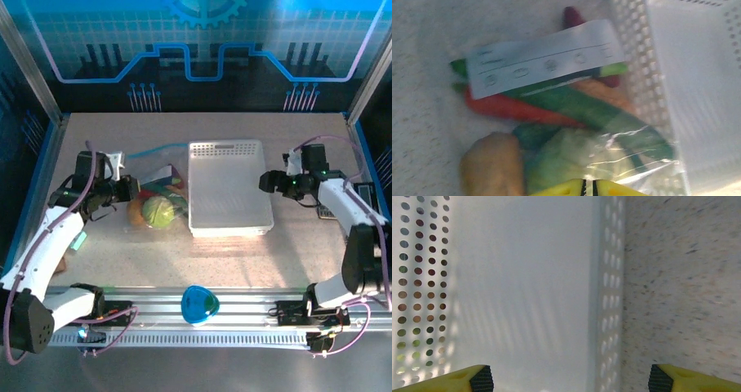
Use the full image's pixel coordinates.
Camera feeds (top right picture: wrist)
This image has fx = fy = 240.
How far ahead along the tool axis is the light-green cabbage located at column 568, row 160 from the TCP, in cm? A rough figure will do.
Only counting the approach direction, the light-green cabbage located at column 568, row 160 is forward of the fingertip plane by 8 cm.

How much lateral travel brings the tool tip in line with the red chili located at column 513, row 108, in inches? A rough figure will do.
To be in line with the red chili located at column 513, row 108, the fingertips should slide 3 in to the left.

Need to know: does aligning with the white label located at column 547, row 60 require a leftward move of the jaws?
yes

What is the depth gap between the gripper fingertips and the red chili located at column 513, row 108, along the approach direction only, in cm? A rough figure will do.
The approach-axis offset between the TCP and the red chili located at column 513, row 108 is 13 cm.

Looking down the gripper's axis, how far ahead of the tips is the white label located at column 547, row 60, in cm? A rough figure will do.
The axial distance from the jaws to the white label located at column 547, row 60 is 14 cm.

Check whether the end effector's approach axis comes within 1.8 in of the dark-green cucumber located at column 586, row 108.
yes

